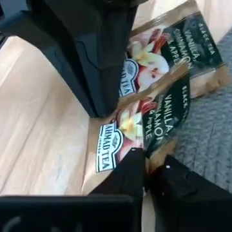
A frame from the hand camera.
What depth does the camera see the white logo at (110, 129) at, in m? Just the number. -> 0.127
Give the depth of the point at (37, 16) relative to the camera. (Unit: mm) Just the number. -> 114
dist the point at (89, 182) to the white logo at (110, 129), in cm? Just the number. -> 3.2
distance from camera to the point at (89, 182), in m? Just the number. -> 0.118
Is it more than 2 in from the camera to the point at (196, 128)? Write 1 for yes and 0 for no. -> 1
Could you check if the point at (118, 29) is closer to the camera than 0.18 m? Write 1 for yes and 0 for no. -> 1
